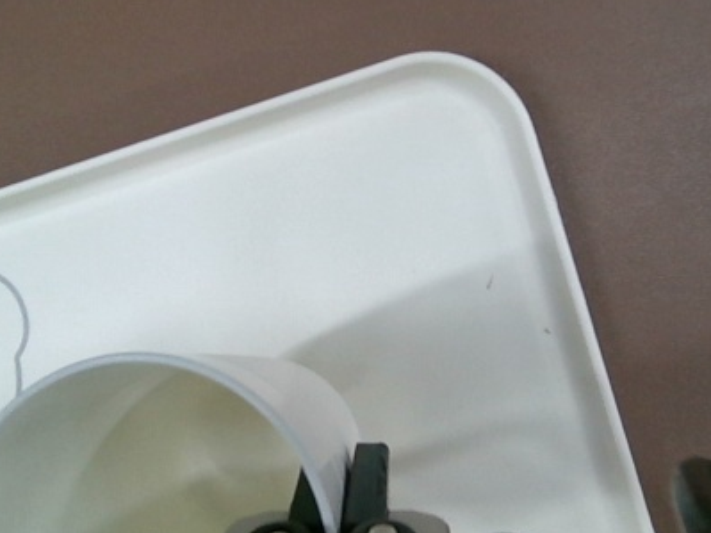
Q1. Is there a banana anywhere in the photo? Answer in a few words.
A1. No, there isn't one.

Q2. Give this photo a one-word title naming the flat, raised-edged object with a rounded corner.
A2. Tray

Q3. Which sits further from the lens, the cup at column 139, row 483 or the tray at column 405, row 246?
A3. The tray

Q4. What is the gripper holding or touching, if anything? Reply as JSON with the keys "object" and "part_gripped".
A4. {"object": "white cup", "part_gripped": "rim/side wall"}

